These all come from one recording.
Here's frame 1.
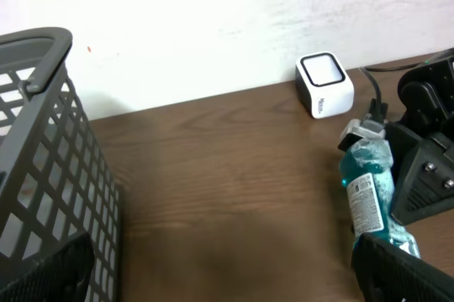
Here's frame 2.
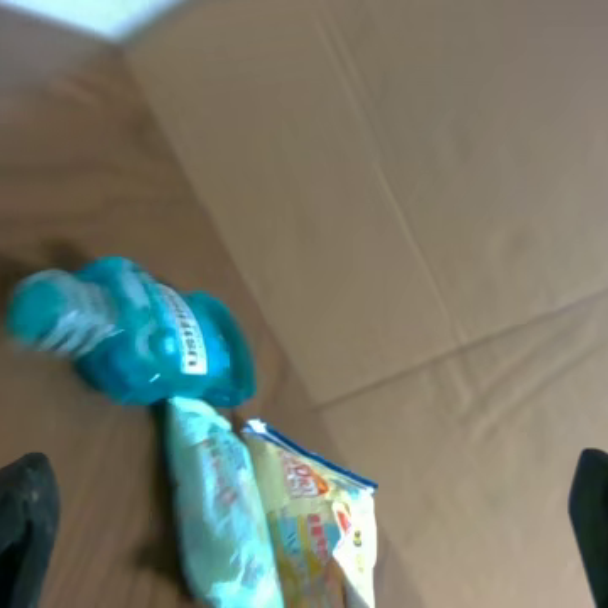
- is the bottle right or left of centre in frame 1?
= right
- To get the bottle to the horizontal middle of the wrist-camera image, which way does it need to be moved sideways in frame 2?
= right
